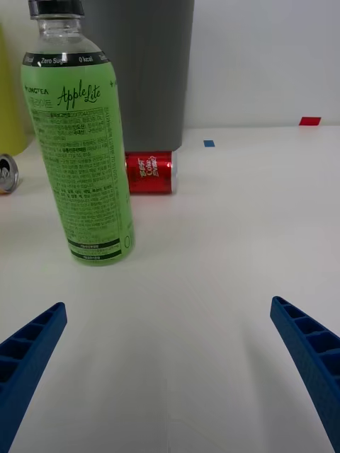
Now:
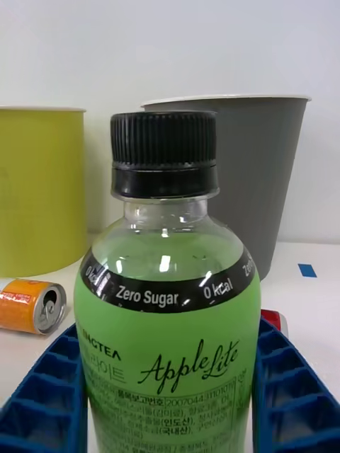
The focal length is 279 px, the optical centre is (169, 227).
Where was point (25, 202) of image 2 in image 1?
out of view
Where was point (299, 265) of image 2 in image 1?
[204, 141]
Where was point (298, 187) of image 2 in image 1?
[204, 78]
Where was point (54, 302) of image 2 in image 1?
[8, 170]
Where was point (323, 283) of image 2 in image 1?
[218, 149]
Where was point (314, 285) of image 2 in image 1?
[211, 151]
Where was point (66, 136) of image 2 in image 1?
out of view
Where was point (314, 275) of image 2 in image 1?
[213, 145]
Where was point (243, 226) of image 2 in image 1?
[153, 103]
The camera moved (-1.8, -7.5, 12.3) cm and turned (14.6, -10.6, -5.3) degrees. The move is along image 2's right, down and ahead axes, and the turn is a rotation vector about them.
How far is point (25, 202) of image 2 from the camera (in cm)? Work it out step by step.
Same point in image 1: out of view, so can't triangulate
Estimated depth ≈ 35.8 cm
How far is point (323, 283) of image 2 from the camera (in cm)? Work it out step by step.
Same point in image 1: (218, 149)
Lens distortion: small
With the camera's turn undone = (218, 149) rotated by (-14.6, 10.6, 5.3) degrees = (275, 227)
Shift in y = 227 − 283 = -56 px
Pixels from centre = 227 − 227 = 0 px
Depth = (focal length × move down − pixels from centre × move ahead) ÷ shift = (279 × (-7.5) − 0 × 12.3) ÷ (-56) = (-2092.5 − 0) ÷ (-56) = -2092.5 ÷ (-56) = 37.4 cm
